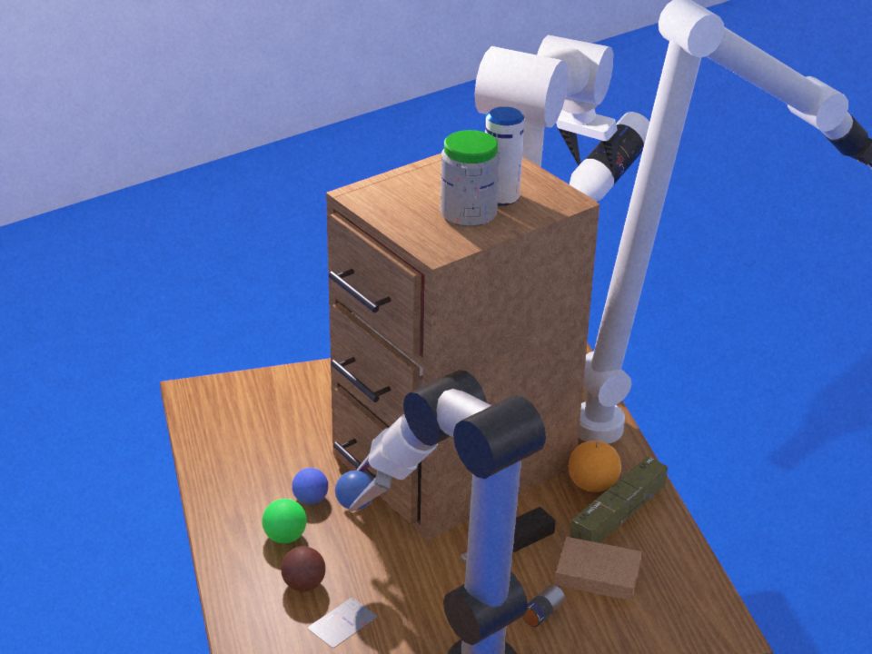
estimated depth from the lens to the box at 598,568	2.19 meters
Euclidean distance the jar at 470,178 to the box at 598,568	0.60 meters
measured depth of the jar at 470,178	2.04 meters
